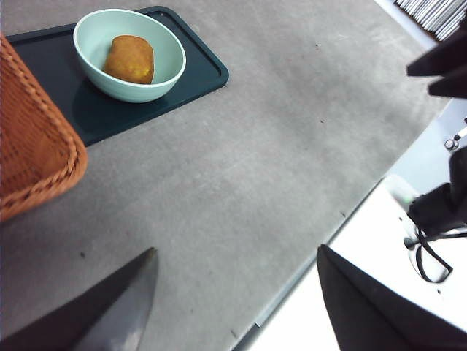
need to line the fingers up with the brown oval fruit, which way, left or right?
It's left for the brown oval fruit.

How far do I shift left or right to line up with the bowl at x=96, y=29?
I'd say 16.7 cm to the left.

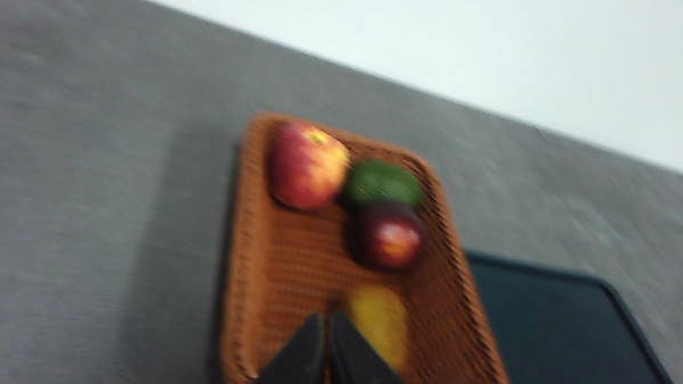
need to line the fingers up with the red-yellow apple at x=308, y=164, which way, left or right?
It's left for the red-yellow apple at x=308, y=164.

